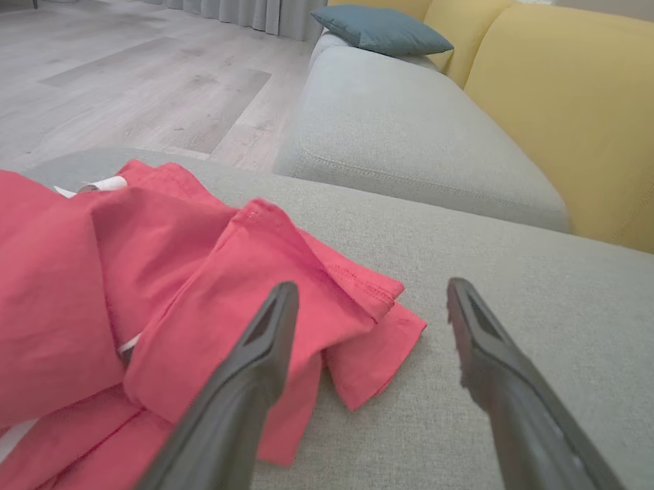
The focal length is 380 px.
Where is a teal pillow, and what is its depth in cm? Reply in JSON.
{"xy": [381, 32], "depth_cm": 150.9}
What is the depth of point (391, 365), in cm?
23.6
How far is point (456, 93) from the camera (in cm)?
124.3
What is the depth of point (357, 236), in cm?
37.4
